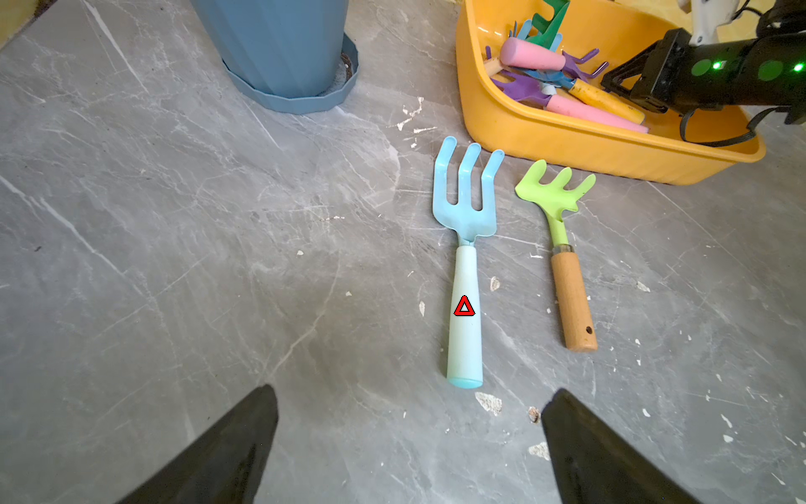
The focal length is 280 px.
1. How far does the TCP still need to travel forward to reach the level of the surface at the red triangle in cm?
11.1 cm
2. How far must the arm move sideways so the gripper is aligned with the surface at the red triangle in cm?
right by 4.6 cm
